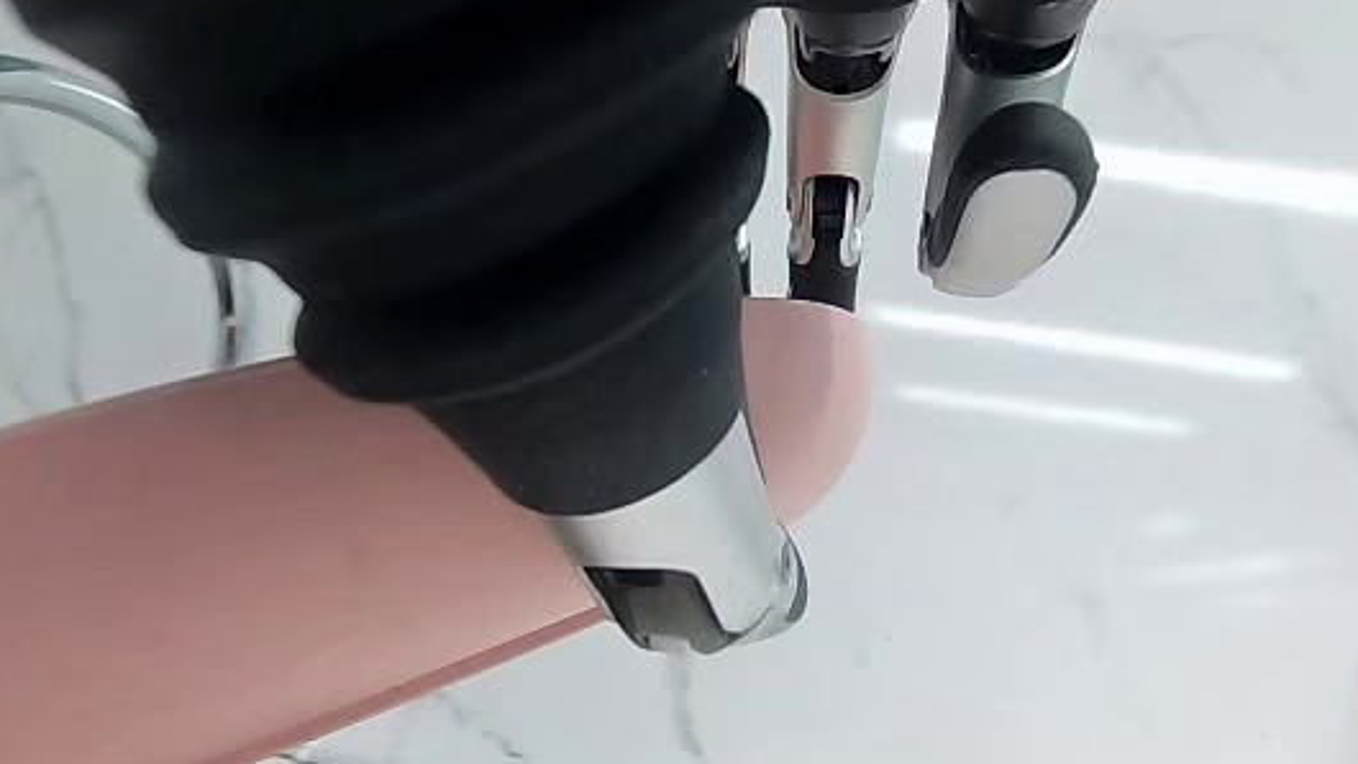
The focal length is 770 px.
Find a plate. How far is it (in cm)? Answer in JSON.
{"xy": [219, 552], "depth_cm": 8.7}
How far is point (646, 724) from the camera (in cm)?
48.6
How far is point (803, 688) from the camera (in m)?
0.47
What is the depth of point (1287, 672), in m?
0.44
